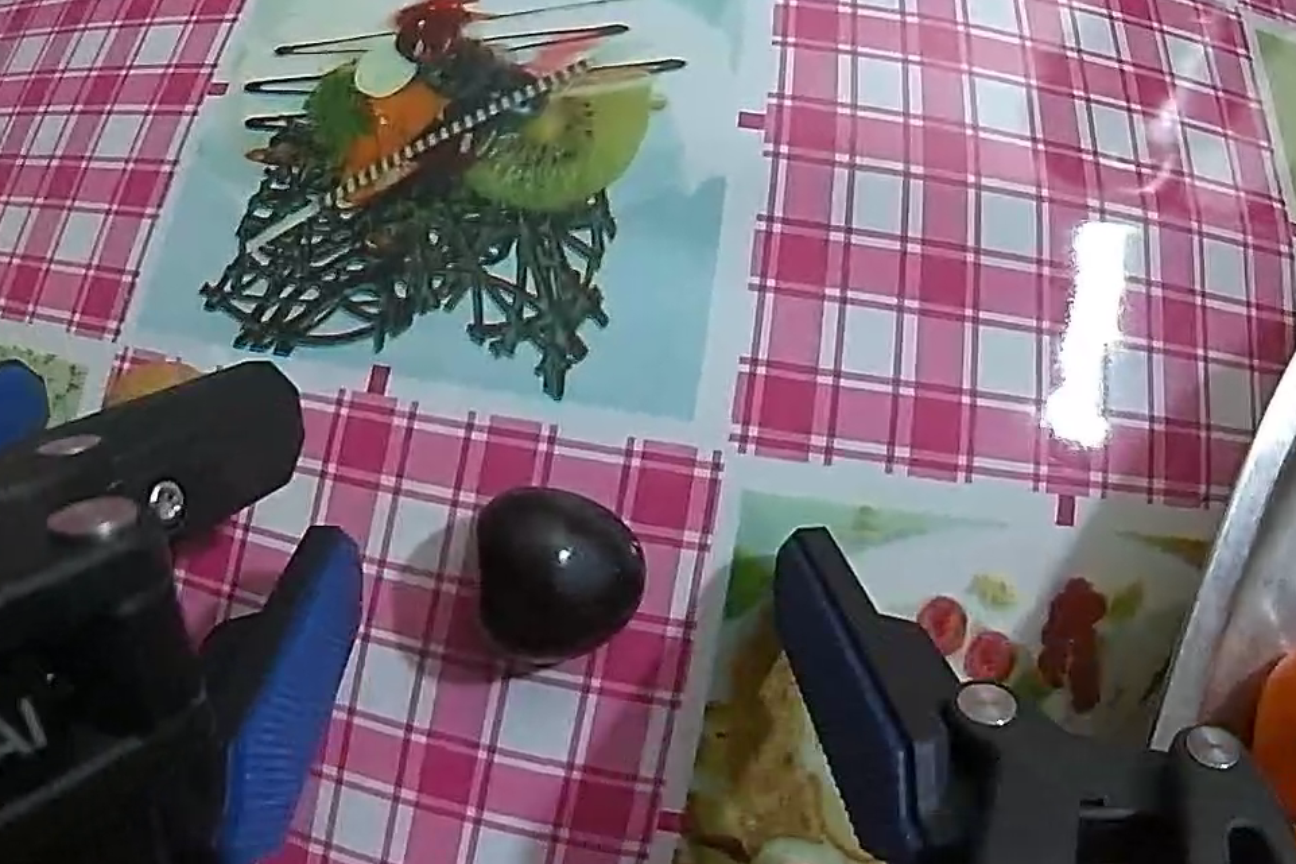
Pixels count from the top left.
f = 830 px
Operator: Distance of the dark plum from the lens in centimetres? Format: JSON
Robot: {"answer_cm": 11.3}
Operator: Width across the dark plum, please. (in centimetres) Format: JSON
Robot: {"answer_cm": 2.5}
